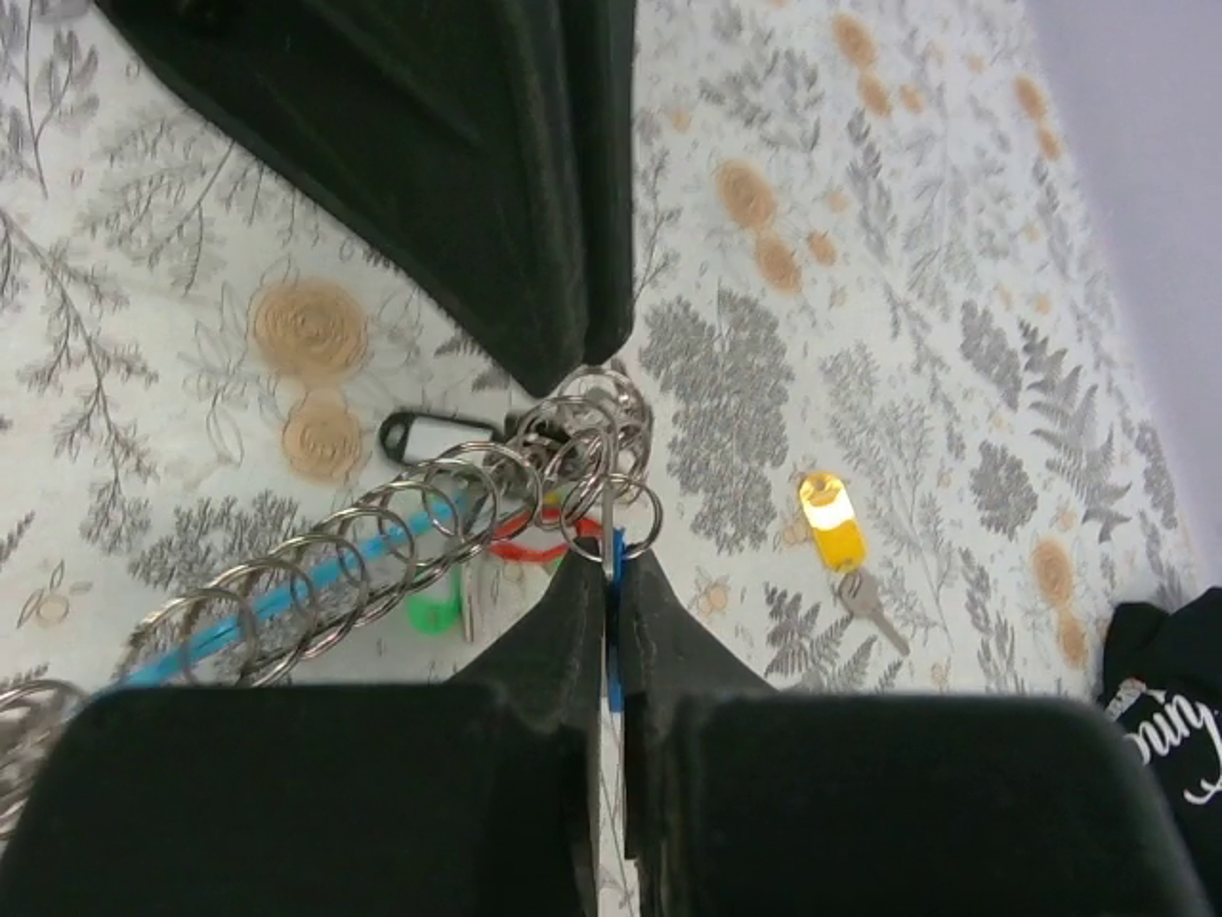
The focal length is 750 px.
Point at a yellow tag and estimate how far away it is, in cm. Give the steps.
Location: (821, 491)
Edge pixels: (814, 472), (850, 570)
Span in the image = √((850 − 814)² + (570 − 472)²) = 104 px
True span ≈ 5.0 cm
Depth = focal length × true span / span in the image = 750 × 5.0 / 104 = 36.1 cm
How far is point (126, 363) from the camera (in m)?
0.231
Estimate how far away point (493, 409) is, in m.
0.289
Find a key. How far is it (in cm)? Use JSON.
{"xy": [860, 587], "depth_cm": 36.0}
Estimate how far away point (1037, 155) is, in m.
0.564
